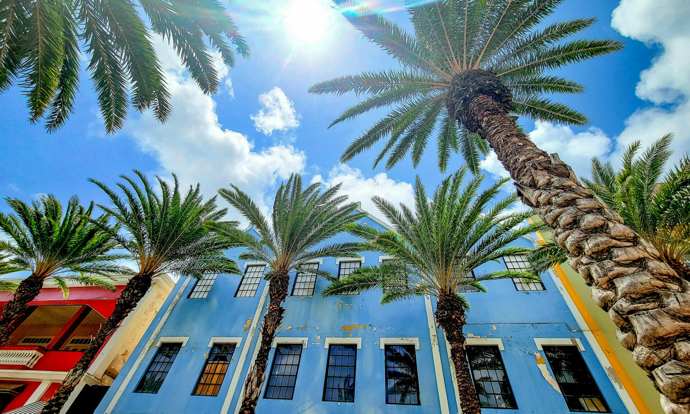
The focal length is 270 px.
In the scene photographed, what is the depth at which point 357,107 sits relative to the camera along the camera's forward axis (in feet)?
35.2

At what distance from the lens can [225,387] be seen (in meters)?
10.9

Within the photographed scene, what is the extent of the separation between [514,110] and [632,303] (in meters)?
6.54

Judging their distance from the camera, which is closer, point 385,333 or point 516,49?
point 516,49

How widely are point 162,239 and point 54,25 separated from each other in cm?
880

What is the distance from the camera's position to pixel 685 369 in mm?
2346

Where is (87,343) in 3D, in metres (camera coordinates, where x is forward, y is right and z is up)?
(15.78, -15.31, -8.10)

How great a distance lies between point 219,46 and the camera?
7.59 m

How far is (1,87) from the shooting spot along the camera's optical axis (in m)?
5.34

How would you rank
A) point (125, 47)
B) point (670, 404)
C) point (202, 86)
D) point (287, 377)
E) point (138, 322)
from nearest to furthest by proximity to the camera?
1. point (670, 404)
2. point (125, 47)
3. point (202, 86)
4. point (287, 377)
5. point (138, 322)

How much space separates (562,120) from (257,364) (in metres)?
13.9

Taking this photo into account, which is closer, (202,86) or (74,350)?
(202,86)

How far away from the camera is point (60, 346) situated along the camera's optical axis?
1421 centimetres

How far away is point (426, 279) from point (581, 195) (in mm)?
7408

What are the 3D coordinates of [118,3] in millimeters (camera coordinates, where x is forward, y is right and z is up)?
(5816, -4980, 4467)

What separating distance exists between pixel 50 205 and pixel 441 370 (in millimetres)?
18698

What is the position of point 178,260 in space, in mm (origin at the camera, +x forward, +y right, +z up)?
(12508, -7860, -2535)

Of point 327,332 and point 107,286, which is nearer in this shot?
point 327,332

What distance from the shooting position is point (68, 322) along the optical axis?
1571cm

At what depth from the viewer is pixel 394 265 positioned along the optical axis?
1060 cm

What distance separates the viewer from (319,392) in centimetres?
1020

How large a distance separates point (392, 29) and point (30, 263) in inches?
728

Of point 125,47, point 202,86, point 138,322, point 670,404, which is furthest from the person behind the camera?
point 138,322
